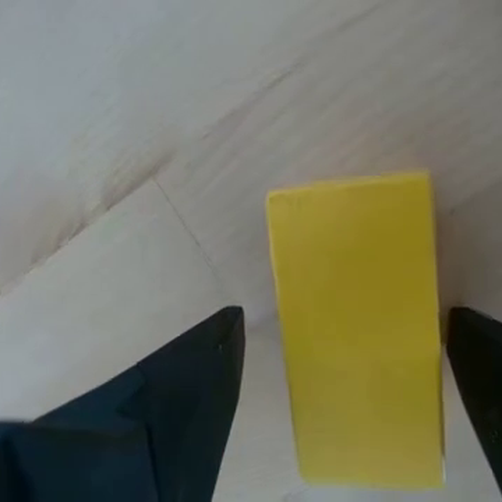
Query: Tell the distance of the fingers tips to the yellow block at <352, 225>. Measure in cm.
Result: 3.3
